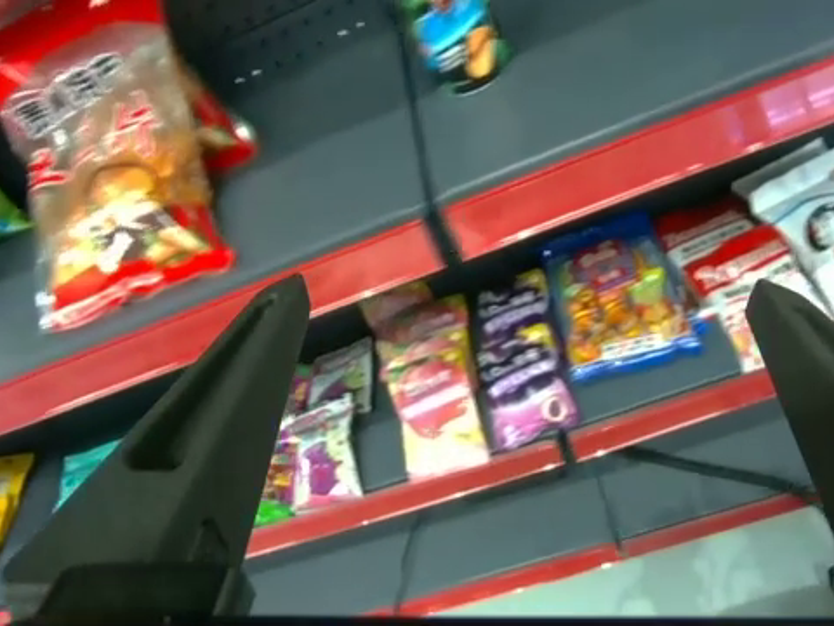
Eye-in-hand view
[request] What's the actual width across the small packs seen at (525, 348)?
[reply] approximately 12.1 centimeters
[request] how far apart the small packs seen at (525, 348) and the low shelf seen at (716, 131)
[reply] approximately 45.6 centimeters
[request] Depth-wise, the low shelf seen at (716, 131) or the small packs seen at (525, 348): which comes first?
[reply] the low shelf
